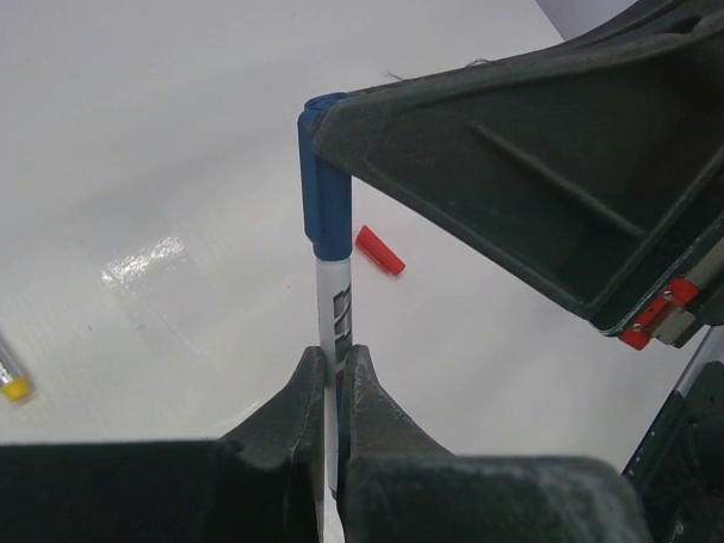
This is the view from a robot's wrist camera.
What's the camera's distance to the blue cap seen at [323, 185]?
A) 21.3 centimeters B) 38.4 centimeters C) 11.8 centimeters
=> C
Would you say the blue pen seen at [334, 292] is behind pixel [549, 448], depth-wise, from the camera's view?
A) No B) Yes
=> A
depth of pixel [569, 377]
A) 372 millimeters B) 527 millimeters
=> A
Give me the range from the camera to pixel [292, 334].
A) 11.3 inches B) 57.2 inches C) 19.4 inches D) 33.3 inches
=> A
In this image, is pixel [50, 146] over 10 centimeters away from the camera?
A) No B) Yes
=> B
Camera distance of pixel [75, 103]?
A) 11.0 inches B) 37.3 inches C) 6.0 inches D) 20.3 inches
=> A
